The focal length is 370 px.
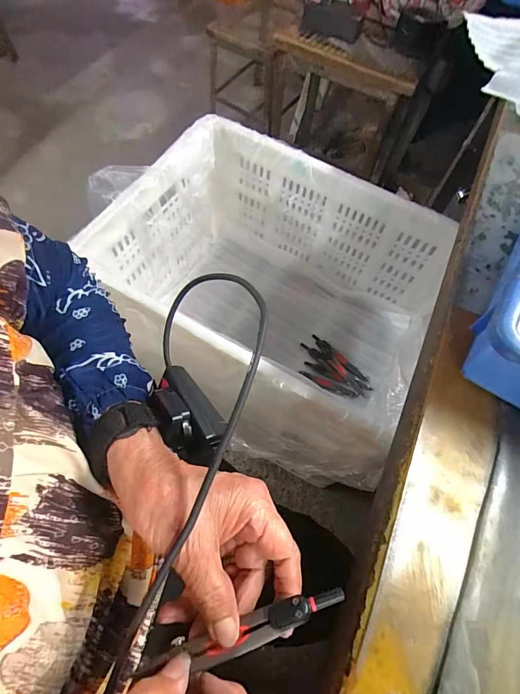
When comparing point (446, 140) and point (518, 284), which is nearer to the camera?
point (518, 284)

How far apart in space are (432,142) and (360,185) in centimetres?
70.5

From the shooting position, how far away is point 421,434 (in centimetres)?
26.9

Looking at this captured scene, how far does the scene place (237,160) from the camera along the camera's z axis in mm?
614

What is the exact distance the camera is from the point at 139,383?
0.922ft

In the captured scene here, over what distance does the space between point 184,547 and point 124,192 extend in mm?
456

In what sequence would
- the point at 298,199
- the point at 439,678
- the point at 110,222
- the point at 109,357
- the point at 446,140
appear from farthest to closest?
the point at 446,140 > the point at 298,199 > the point at 110,222 > the point at 109,357 > the point at 439,678

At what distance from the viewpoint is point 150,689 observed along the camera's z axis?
18.1 cm

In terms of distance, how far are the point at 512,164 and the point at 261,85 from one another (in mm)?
1018

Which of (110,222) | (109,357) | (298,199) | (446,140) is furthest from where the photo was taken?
(446,140)

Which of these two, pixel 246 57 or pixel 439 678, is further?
pixel 246 57

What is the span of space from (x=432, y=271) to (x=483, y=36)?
11.74 inches

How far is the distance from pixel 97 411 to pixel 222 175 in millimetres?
545

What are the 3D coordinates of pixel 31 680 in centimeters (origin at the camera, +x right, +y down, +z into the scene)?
(-13.5, 19.7, 21.9)

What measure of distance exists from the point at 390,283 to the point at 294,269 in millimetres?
197

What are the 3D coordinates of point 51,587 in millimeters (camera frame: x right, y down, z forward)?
(-126, 145, 224)

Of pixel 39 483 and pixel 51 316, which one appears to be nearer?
pixel 39 483

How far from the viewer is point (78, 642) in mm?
247

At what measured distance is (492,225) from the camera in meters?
0.368

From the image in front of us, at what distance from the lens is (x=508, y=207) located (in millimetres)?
381

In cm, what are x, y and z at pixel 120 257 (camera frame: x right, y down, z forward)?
(-20.6, -13.2, 54.6)

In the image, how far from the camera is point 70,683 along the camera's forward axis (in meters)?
0.250

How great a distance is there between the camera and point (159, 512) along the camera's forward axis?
8.28 inches
